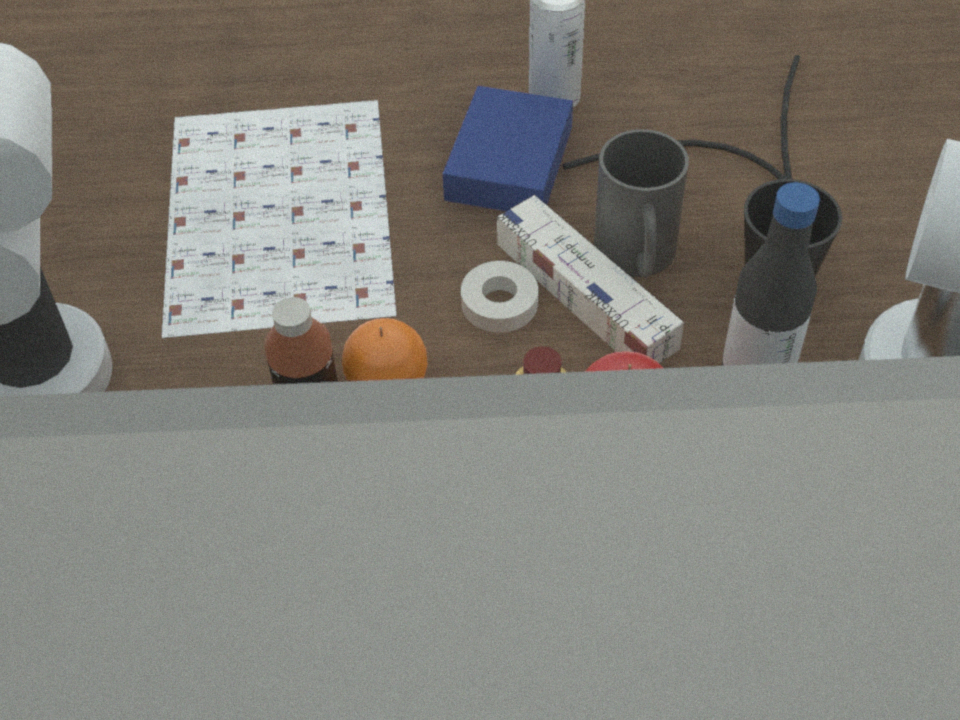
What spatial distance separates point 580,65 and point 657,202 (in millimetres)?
248

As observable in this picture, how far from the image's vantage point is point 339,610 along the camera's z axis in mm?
605

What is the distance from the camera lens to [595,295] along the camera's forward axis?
1145 mm

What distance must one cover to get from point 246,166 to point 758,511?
0.875 m

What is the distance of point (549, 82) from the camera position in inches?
51.78

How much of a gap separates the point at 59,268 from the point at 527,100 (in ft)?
1.577

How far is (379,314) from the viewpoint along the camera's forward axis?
1186 millimetres

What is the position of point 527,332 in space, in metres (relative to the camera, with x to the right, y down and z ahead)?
(0.042, -0.025, 1.170)

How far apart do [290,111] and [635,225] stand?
0.415m

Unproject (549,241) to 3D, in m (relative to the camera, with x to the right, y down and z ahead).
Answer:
(0.063, -0.107, 1.186)

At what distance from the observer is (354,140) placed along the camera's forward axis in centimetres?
133.1

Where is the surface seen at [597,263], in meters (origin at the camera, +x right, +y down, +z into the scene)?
(0.105, -0.086, 1.168)

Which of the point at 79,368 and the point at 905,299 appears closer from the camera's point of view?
the point at 79,368

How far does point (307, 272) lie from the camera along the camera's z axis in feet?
4.002

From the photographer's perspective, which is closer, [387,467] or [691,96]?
[387,467]

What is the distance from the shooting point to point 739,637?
642mm

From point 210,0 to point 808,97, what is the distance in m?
0.670

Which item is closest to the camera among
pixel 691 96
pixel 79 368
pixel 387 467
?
pixel 387 467

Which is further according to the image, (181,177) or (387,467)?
(181,177)

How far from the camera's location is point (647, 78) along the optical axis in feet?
4.536

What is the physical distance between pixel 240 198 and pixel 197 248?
74 mm

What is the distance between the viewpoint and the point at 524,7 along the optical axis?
1463 mm

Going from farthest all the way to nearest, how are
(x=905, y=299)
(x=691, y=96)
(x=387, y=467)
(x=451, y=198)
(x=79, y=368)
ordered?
(x=691, y=96), (x=451, y=198), (x=905, y=299), (x=79, y=368), (x=387, y=467)
